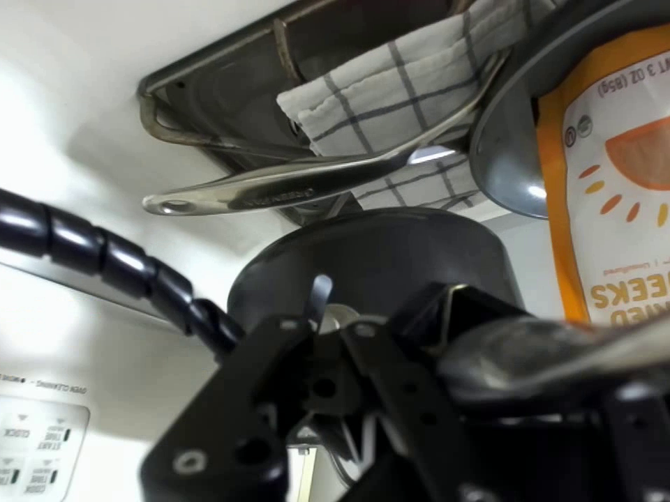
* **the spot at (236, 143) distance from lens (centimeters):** 34
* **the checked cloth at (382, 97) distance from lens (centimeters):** 30
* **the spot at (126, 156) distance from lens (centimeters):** 38
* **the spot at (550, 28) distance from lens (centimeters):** 23
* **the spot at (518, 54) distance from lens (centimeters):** 24
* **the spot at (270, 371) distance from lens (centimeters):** 11
